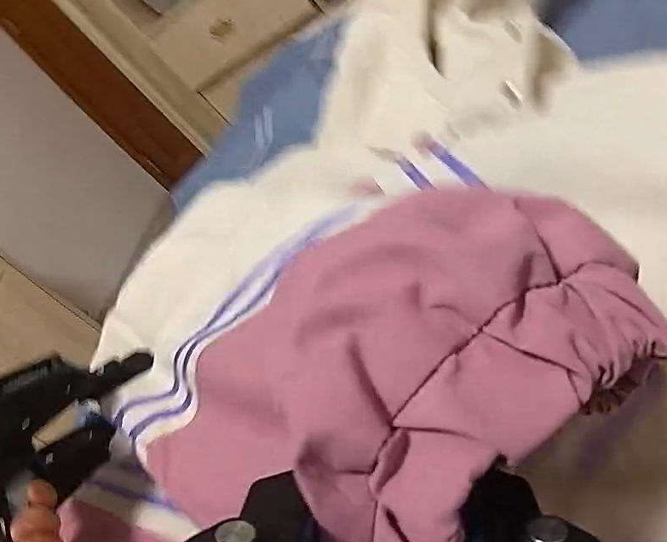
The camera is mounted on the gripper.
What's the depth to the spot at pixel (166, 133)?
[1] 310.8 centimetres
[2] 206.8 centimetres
2

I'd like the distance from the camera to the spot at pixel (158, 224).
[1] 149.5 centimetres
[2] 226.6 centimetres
2

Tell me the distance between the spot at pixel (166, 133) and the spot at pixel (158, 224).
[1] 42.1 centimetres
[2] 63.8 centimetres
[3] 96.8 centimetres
1

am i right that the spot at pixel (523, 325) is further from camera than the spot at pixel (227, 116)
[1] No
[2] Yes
1

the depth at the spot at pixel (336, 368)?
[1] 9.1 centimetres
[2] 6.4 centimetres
1

